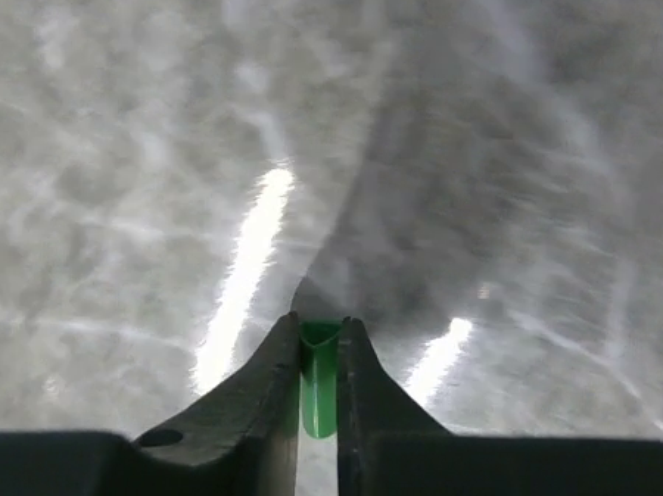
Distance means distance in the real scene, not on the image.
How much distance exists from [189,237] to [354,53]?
62 mm

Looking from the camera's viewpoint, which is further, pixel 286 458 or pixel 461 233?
pixel 461 233

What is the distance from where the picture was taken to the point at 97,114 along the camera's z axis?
14.0 cm

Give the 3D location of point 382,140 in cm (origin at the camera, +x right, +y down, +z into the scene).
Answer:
(1.2, -2.4, 13.2)

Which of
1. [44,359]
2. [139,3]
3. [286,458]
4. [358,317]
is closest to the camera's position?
[286,458]

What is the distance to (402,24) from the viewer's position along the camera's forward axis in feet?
0.400

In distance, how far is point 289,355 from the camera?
0.115 meters

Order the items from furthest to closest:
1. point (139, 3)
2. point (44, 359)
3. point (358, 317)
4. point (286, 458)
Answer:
point (44, 359)
point (358, 317)
point (139, 3)
point (286, 458)

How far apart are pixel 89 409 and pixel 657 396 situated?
6.36 inches

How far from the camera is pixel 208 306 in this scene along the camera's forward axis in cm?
15.6

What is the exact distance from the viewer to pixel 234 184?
0.141 meters

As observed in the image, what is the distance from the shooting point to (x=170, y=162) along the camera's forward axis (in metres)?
0.142

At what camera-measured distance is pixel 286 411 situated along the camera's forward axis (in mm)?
97

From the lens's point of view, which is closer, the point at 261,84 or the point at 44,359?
the point at 261,84

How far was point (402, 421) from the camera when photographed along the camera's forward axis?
8.2 centimetres

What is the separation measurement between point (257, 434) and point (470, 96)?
0.086 meters

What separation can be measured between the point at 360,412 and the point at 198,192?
0.079 meters

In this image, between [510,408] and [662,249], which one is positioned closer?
[662,249]

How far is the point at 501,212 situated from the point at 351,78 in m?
0.046

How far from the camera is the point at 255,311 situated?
0.154 metres

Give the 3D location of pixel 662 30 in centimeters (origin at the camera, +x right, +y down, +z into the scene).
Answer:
(6.6, -4.4, 11.5)

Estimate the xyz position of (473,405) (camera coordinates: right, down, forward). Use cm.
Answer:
(3.8, 4.3, 15.5)

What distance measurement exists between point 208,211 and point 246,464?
9.1 centimetres
